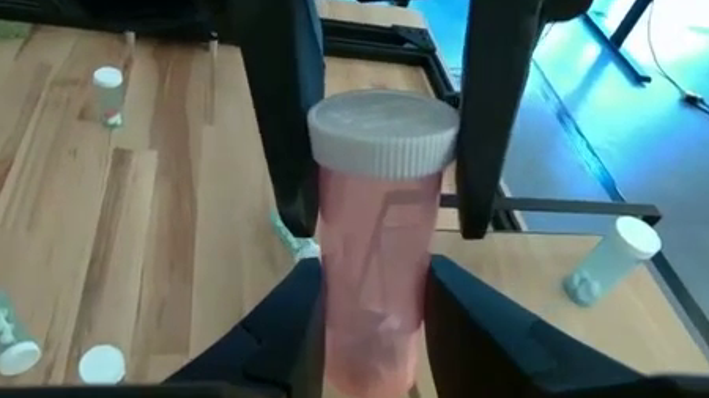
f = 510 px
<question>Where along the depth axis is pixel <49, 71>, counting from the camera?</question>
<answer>approximately 566 millimeters</answer>
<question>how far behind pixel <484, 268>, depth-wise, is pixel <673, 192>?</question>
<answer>approximately 1923 millimeters</answer>
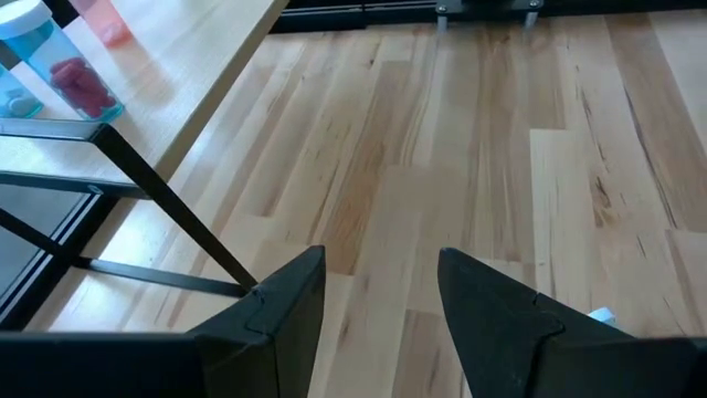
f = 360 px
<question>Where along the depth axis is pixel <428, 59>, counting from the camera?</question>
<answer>approximately 431 millimeters</answer>
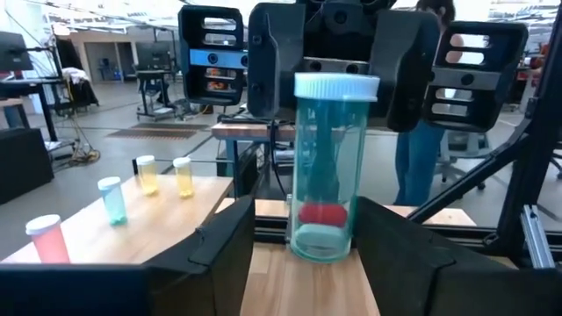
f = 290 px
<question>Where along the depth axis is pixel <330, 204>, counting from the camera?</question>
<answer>approximately 101 millimeters</answer>
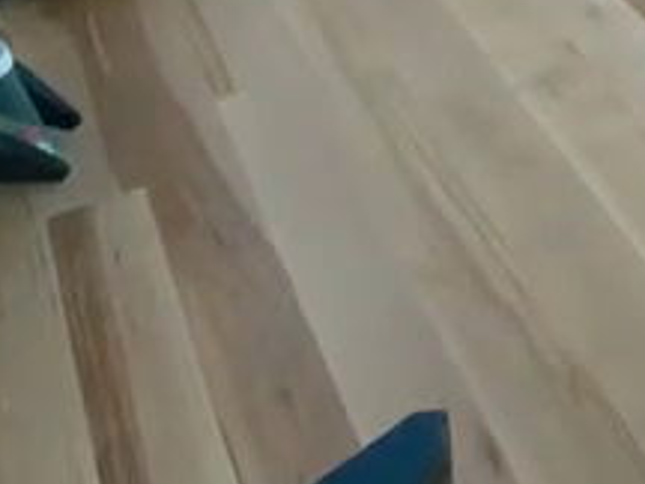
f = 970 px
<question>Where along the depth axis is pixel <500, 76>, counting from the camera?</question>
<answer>approximately 486 millimeters</answer>
